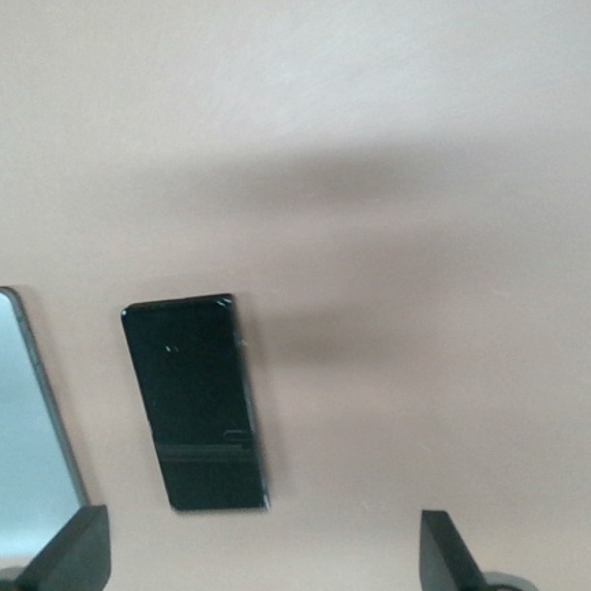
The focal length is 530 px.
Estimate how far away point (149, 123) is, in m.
0.293
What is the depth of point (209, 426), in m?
0.353
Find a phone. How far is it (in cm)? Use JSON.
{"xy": [184, 341], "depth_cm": 33.2}
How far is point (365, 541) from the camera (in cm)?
39.0
